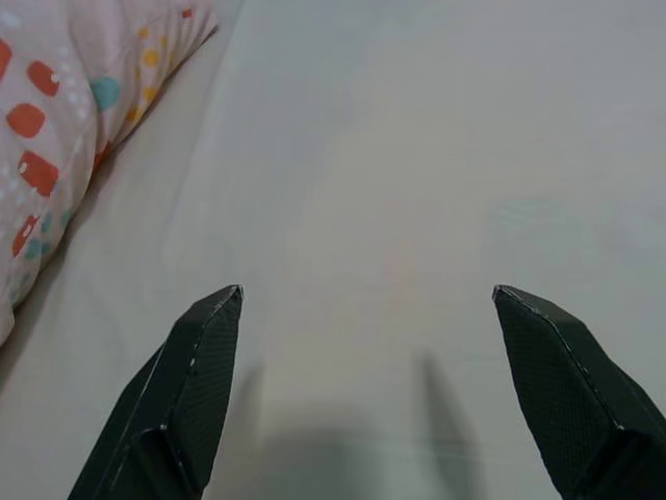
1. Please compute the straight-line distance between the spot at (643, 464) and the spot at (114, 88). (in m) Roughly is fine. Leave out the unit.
0.40
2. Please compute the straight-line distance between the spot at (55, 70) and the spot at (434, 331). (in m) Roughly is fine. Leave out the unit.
0.32
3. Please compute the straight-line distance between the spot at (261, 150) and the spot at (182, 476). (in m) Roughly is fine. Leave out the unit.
0.26
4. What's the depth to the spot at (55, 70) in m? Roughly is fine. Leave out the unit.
0.30
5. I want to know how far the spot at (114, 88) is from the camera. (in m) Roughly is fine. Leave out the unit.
0.35
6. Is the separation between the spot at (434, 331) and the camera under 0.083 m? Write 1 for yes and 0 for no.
0
